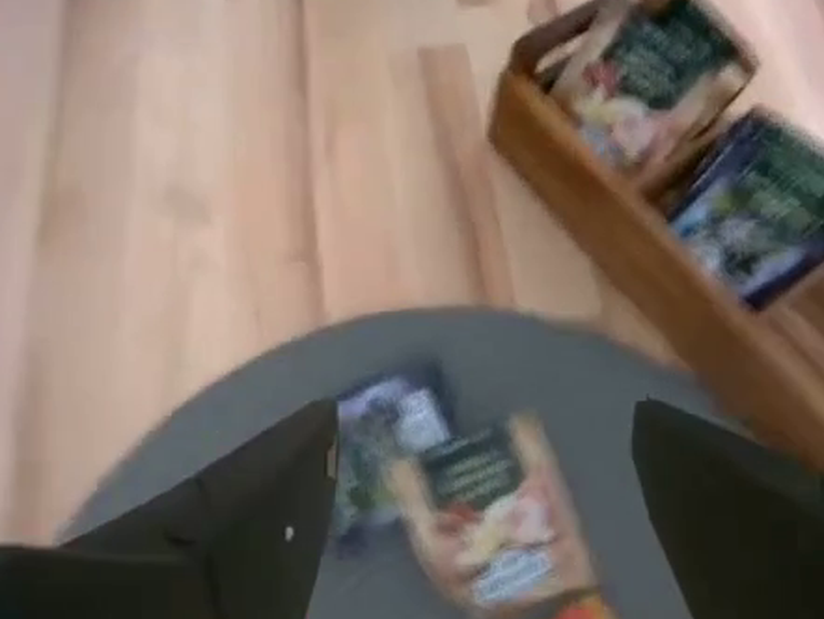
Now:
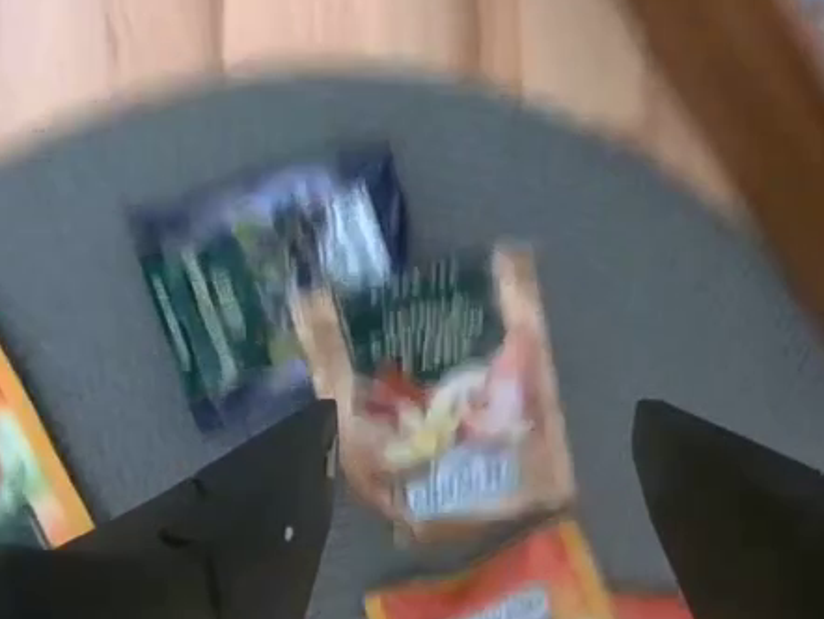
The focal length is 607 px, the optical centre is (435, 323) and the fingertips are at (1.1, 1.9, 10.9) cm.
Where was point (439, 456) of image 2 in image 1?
[494, 558]
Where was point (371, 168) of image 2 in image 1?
[428, 373]
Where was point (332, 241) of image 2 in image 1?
[407, 425]
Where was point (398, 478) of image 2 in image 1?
[465, 577]
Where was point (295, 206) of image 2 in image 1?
[381, 405]
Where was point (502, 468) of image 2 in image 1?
[538, 562]
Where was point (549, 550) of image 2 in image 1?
[581, 618]
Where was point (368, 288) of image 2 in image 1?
[433, 452]
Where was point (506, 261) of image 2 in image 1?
[518, 420]
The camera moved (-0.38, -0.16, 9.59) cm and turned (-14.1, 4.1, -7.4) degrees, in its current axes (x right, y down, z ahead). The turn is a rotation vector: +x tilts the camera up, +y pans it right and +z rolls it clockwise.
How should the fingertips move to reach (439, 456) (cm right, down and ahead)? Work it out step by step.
In image 1: (494, 558)
Lens distortion: small
With the camera's turn undone = (494, 558) rotated by (14.1, -4.1, 7.4) degrees = (429, 401)
Parallax in y = 401 − 456 = -55 px
Pixels from centre = 401 − 323 = 78 px
Depth = (focal length × move down − pixels from centre × move ahead) ÷ parallax = (607 × (-0.16) − 78 × 9.59) ÷ (-55) = (-97.12 − 748.02) ÷ (-55) = -845.14 ÷ (-55) = 15.4 cm
Right of the camera = (x − centre x) × depth ÷ focal length = (439 − 435) × 15.4 ÷ 607 = 0.1 cm
Down from the camera = (y − centre y) × depth ÷ focal length = (456 − 323) × 15.4 ÷ 607 = 3.4 cm
Offset = (right, down, depth) − fingertips = (0.1, 3.4, 15.4) − (1.1, 1.9, 10.9) = (-1.0, 1.5, 4.5) cm
If I closed now, would that point be between the fingertips? no
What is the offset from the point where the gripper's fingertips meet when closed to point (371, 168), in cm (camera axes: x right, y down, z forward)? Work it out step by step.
In image 1: (428, 373)
Lens distortion: small
With the camera's turn undone = (428, 373) rotated by (14.1, -4.1, 7.4) degrees = (387, 219)
Parallax in y = 219 − 168 = 51 px
Pixels from centre = 219 − 323 = -104 px
Depth = (focal length × move down − pixels from centre × move ahead) ÷ parallax = (607 × (-0.16) − (-104) × 9.59) ÷ 51 = (-97.12 − (-997.36)) ÷ 51 = 900.24 ÷ 51 = 17.7 cm
Right of the camera = (x − centre x) × depth ÷ focal length = (371 − 435) × 17.7 ÷ 607 = -1.9 cm
Down from the camera = (y − centre y) × depth ÷ focal length = (168 − 323) × 17.7 ÷ 607 = -4.5 cm
Offset = (right, down, depth) − fingertips = (-1.9, -4.5, 17.7) − (1.1, 1.9, 10.9) = (-3.0, -6.4, 6.8) cm
If I closed now, would that point be between the fingertips? no
